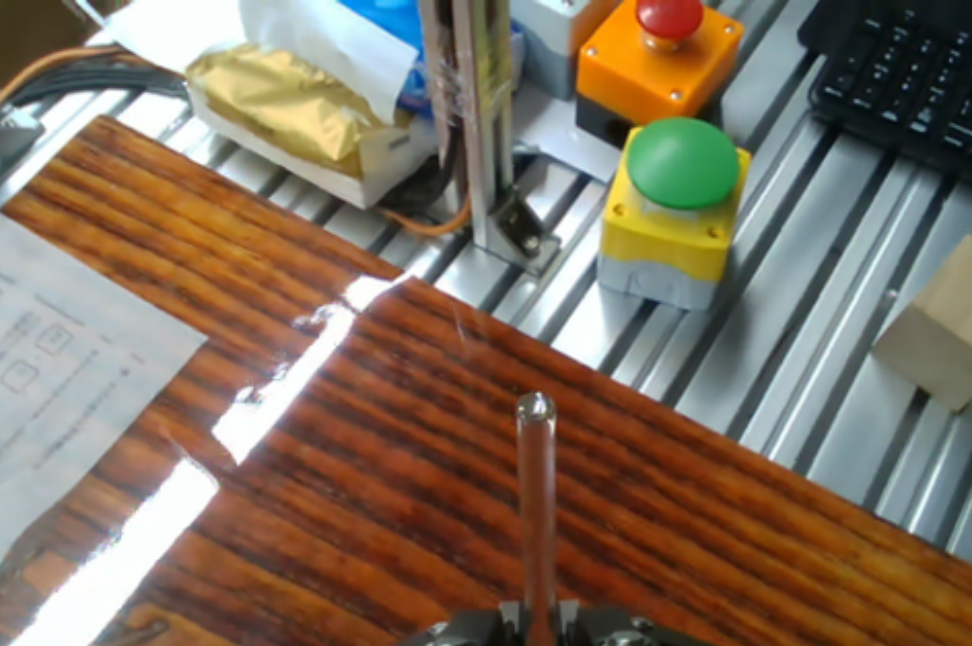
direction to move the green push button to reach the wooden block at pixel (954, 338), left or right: right
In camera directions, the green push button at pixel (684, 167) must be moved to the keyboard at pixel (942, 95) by 0.18 meters right, 0.07 meters up and 0.12 meters forward.
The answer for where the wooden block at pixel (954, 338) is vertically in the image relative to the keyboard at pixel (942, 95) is down.
